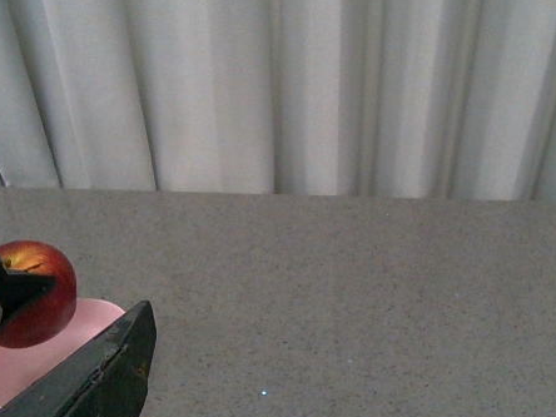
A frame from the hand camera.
[request] Is the gripper going to be short of the apple at column 41, row 319 even after moving 8 cm in the direction it points? True or false?
[reply] True
[request] Is the gripper going to be short of the plate at column 9, row 371 even after moving 31 cm in the direction it points? True or false?
[reply] False
[request] In its own camera frame, must the tool tip rise or drop to point straight at the plate at column 9, row 371?
[reply] Head down to aim at the plate at column 9, row 371.
[request] side-to-side offset of the apple at column 41, row 319 from fingertips
[reply] 20.6 cm to the left, approximately.
[request] Left or right: where is the plate at column 9, row 371 relative to the jaws?
[reply] The plate at column 9, row 371? left.
